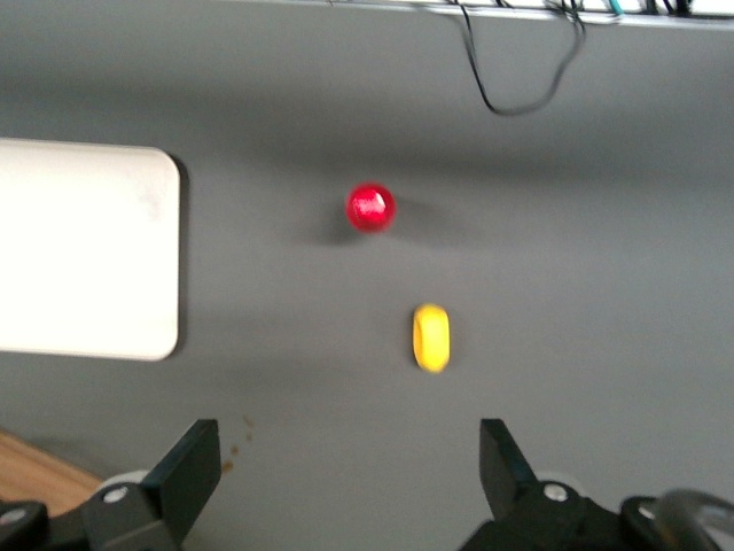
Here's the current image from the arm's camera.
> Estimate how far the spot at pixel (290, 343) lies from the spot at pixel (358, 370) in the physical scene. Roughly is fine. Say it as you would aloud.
Ten centimetres
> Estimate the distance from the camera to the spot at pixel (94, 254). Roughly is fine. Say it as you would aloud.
Fifty-six centimetres
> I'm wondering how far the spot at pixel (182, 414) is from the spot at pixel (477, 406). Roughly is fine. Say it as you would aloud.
Thirty-nine centimetres
